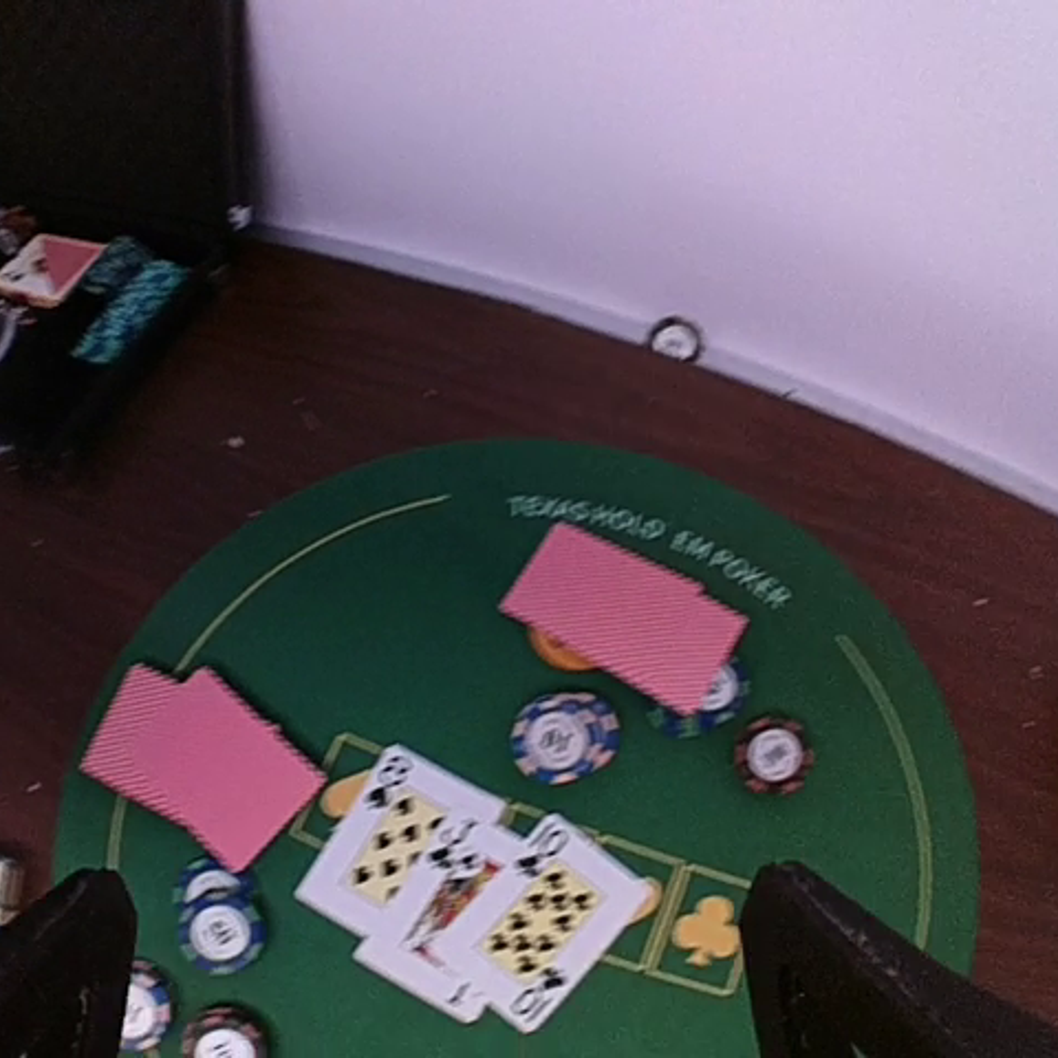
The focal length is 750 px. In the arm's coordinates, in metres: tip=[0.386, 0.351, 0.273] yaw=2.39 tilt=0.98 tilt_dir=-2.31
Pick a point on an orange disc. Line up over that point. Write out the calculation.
Orange disc: pixel (541, 640)
Spot straight below the gripper: (454, 943)
Offset right in the picture ≈ 0.048 m
Offset up in the picture ≈ 0.150 m
Picture right, in the arm's axes = (cos(yaw), sin(yaw)) = (cos(2.39), sin(2.39)) = (-0.731, 0.683)
Picture up, in the arm's axes = (-sin(yaw), cos(yaw)) = (-0.683, -0.731)
Move = offset right · picture right + offset up · picture up = 0.048 · (-0.731, 0.683) + 0.150 · (-0.683, -0.731) = (-0.138, -0.077) m
Target = tip + move = (0.386, 0.351) + (-0.138, -0.077) = (0.248, 0.274) m
Distance to move = √((-0.138)² + (-0.077)²) = 0.158 m
Already lined up (within 0.02 m)? 0.158 ≥ 0.02, so no
